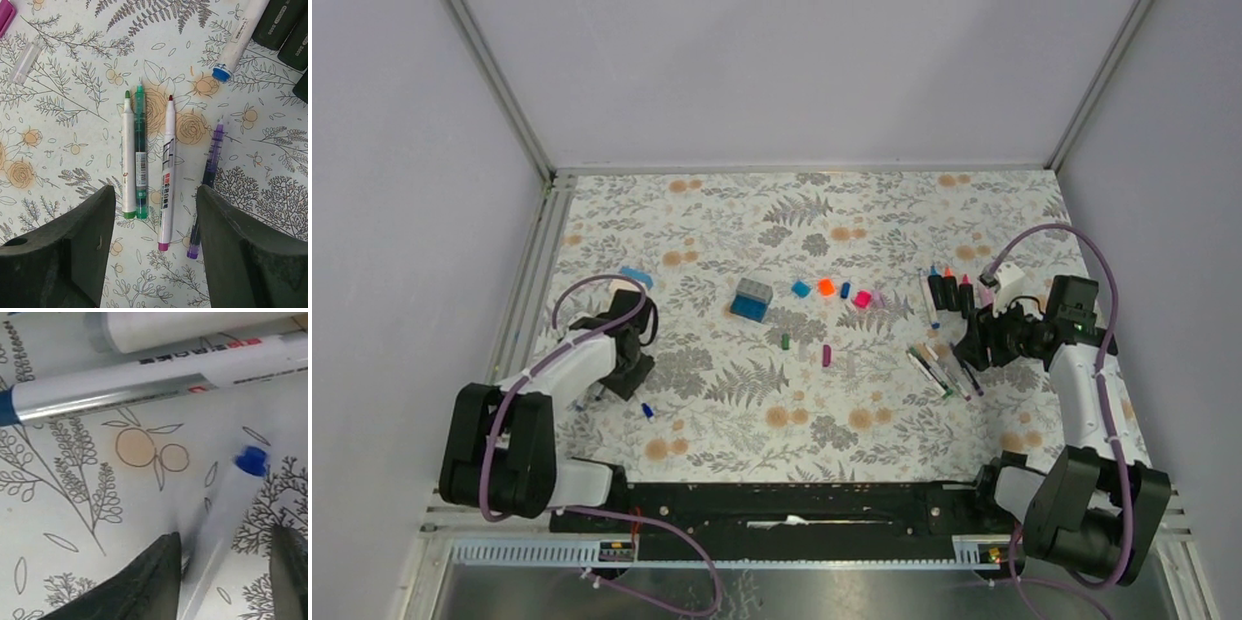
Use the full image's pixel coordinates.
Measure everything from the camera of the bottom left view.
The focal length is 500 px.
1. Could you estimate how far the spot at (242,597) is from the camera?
157 millimeters.
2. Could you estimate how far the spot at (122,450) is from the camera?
141 millimeters.
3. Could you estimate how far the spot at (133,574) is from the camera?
103 millimeters.
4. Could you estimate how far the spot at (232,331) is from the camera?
124 millimeters.
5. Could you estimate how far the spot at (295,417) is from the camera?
131 millimeters.
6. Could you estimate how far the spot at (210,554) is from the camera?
152 millimeters.
